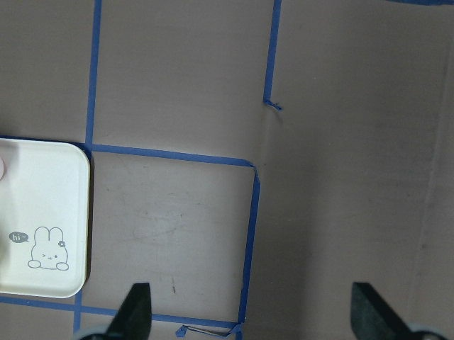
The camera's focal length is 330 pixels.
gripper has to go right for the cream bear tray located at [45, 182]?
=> Nope
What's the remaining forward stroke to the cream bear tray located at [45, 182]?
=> 307 millimeters
